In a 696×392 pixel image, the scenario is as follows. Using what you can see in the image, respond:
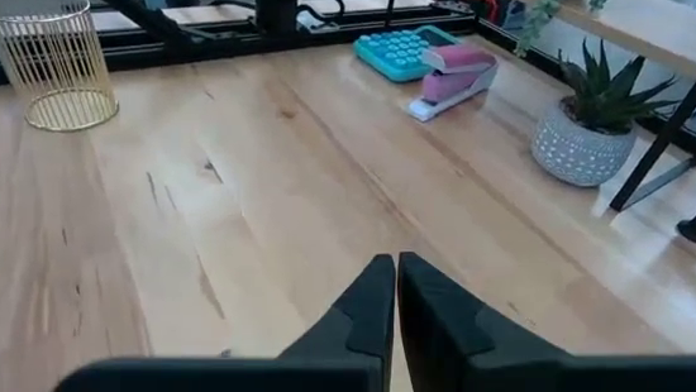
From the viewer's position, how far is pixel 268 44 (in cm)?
56.0

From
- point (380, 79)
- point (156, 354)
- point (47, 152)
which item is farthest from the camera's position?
point (380, 79)

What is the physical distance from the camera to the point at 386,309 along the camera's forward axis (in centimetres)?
7.1

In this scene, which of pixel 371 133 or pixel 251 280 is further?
pixel 371 133

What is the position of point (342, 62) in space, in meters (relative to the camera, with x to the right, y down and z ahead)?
(-0.007, -0.185, 0.572)

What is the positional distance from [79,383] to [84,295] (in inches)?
11.11

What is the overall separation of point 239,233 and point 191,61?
0.987 ft

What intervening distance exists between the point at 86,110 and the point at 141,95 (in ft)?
0.18

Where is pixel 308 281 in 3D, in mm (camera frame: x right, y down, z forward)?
(-28, 62, 295)

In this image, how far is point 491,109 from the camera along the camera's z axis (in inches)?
20.64

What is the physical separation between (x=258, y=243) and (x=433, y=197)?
166 millimetres

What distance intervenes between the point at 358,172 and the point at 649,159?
0.26 meters

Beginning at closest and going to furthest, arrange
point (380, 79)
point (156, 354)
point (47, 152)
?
1. point (156, 354)
2. point (47, 152)
3. point (380, 79)

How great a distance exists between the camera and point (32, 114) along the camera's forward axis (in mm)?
402

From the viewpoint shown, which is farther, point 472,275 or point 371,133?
point 371,133

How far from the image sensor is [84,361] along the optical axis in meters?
0.24

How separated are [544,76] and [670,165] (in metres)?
0.23

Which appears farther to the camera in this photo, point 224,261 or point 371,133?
point 371,133

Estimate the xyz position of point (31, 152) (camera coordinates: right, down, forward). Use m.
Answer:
(-0.276, -0.038, 0.362)

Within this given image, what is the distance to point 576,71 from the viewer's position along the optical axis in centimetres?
38.8

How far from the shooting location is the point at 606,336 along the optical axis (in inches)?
11.34

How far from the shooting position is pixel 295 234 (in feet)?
1.07

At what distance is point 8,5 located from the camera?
357 millimetres
